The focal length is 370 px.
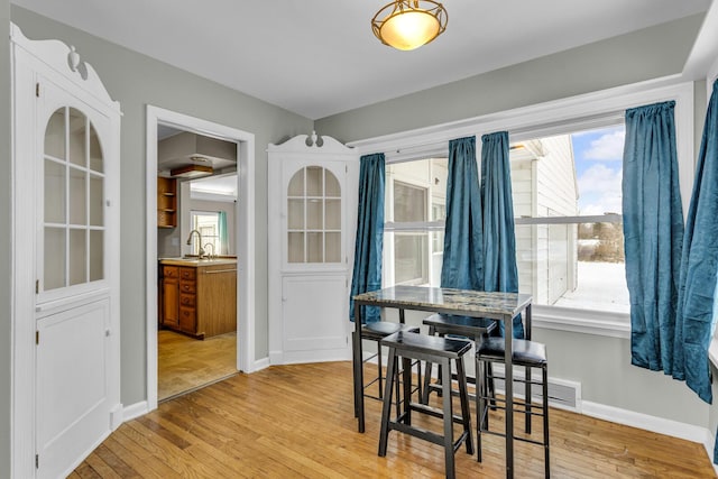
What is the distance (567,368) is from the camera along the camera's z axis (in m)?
2.77

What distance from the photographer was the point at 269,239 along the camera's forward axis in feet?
12.3

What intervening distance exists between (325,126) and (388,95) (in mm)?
899

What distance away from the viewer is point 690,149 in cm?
229

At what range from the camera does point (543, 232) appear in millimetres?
2979

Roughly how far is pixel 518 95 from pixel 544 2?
783 millimetres

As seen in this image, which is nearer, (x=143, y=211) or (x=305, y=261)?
(x=143, y=211)

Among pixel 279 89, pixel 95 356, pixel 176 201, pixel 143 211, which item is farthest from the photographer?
pixel 176 201

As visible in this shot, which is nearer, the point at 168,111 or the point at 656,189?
the point at 656,189

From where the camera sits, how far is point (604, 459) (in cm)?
215

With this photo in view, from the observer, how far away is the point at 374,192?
3.76 m

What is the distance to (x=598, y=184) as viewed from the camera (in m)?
2.75

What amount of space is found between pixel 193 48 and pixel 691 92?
3.36 metres

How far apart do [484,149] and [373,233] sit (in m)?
1.30

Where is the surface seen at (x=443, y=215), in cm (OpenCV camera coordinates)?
(82, -23, 358)

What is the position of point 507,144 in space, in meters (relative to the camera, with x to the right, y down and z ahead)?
(1.19, -0.76, 2.96)

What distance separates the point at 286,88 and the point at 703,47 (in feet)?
9.62

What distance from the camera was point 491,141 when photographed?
303 centimetres

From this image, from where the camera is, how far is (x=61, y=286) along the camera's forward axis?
2.04 m

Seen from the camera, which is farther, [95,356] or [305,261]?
[305,261]

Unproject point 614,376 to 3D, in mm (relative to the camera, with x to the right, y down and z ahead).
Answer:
(1781, 955, 2590)

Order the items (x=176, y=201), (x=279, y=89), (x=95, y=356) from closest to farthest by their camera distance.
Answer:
(x=95, y=356) < (x=279, y=89) < (x=176, y=201)

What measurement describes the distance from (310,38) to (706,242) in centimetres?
269
